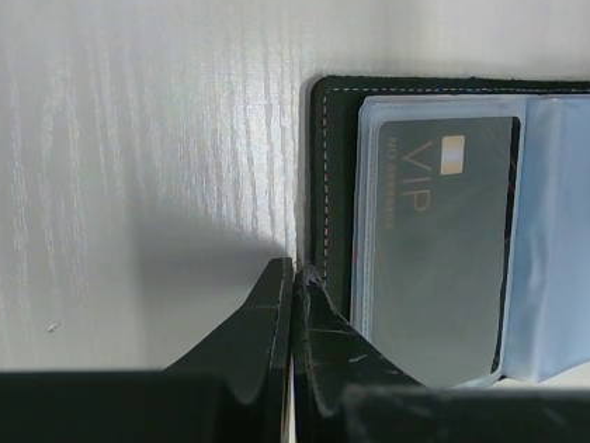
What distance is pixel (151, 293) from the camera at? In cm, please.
13.7 cm from the camera.
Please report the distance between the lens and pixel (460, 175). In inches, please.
6.2 in.
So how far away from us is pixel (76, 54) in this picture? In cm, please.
Around 11.8 cm.
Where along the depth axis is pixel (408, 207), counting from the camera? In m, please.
0.152 m from the camera.
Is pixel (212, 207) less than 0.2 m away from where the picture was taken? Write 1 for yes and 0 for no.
1
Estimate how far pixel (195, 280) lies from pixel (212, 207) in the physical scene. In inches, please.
About 0.8 in.
